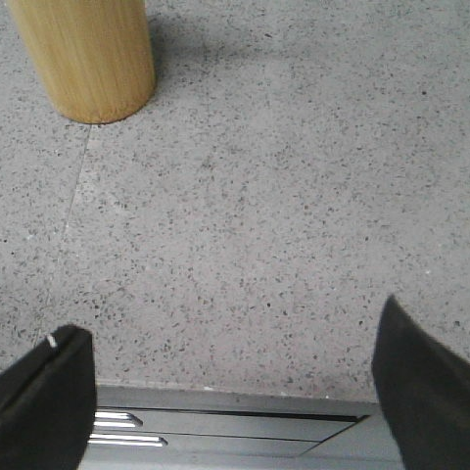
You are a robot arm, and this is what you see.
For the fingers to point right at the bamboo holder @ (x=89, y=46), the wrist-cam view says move up.
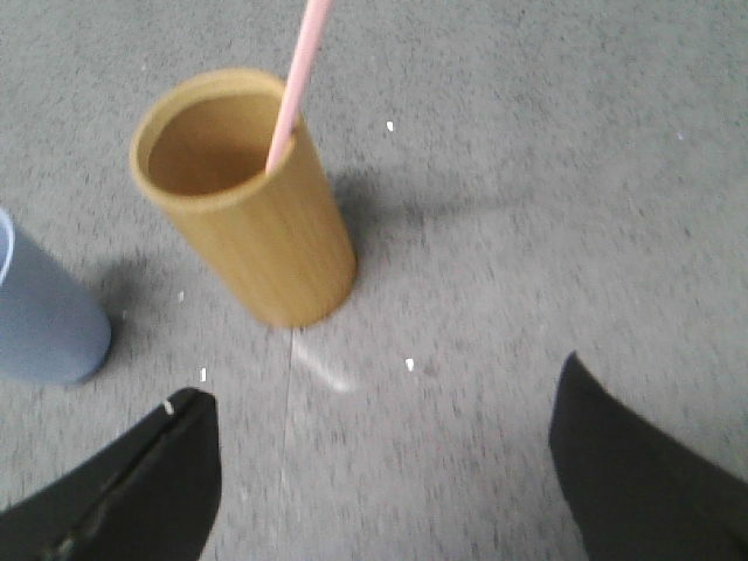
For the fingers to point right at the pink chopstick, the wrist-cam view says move up.
